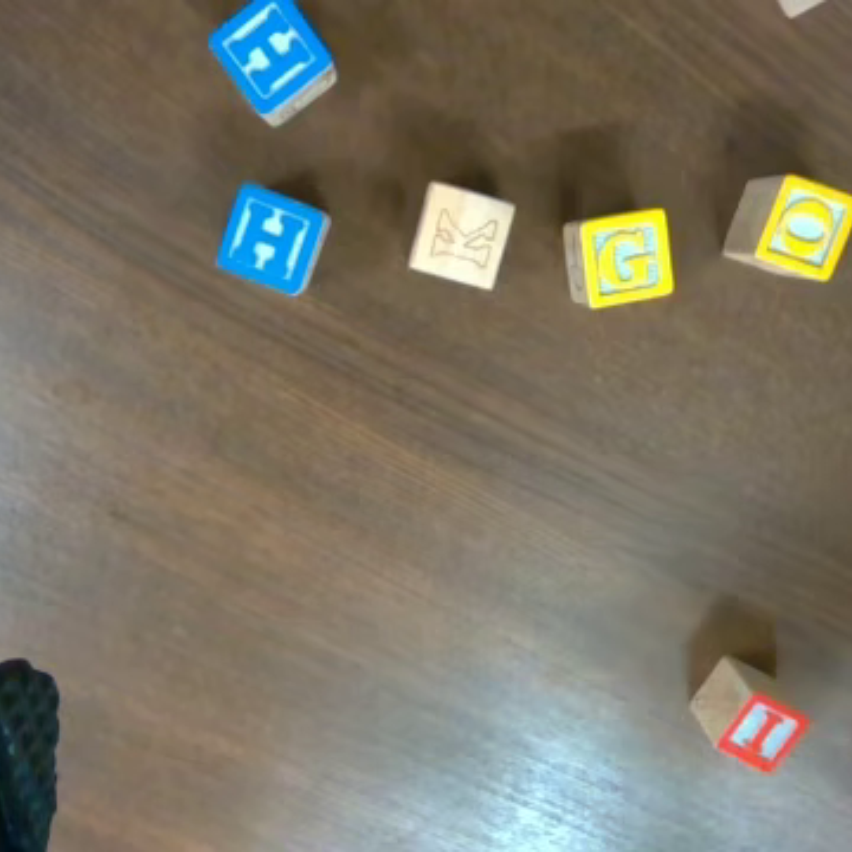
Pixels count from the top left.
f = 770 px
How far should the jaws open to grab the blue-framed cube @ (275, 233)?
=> That'd be about 0.031 m.
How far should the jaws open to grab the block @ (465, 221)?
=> That'd be about 0.030 m.
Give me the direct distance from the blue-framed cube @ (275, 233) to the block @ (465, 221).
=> The distance is about 0.065 m.
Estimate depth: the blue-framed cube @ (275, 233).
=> Estimated at 0.263 m.
